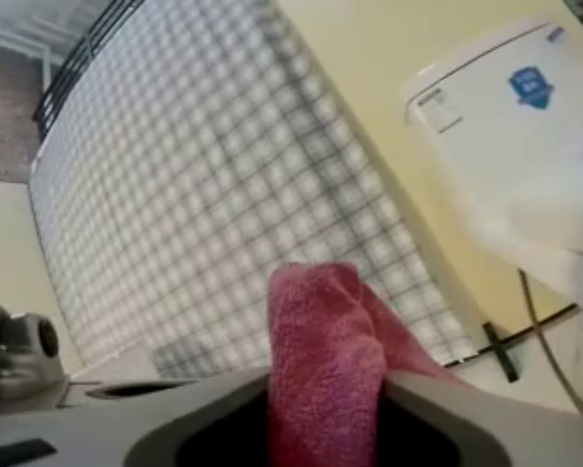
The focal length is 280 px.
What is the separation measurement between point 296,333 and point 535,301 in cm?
70.4

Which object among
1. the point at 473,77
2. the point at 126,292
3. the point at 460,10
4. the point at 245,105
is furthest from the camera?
the point at 126,292

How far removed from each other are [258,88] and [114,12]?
3.781 ft

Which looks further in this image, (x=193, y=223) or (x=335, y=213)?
(x=193, y=223)

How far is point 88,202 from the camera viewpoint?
1.205 metres

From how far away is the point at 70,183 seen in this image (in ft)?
4.238

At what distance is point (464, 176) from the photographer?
1.196 ft

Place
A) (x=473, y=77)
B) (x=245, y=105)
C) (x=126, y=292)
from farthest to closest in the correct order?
1. (x=126, y=292)
2. (x=245, y=105)
3. (x=473, y=77)

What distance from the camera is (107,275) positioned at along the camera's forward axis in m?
1.167

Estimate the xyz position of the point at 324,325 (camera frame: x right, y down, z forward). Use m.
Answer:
(0.011, 0.032, 0.093)

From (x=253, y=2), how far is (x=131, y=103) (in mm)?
628

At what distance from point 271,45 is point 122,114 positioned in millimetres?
726

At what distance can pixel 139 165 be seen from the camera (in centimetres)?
101.9

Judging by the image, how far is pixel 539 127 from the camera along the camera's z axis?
302mm

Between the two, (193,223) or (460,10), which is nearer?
(460,10)

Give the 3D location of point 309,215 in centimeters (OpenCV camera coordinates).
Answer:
(4.6, -4.6, 73.5)

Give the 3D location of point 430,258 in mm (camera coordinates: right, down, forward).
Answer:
(327, 63, 615)

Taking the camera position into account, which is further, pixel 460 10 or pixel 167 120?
pixel 167 120

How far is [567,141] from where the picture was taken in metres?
0.285

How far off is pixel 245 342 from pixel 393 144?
71.7cm

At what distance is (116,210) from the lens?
43.28 inches

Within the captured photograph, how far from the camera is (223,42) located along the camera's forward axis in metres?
0.827

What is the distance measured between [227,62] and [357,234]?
68.3cm
